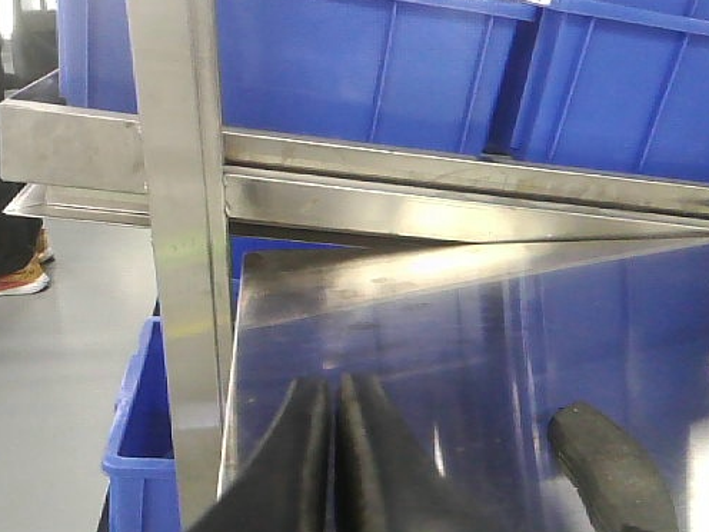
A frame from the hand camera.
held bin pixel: not in this picture
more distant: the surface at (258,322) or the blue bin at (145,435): the blue bin at (145,435)
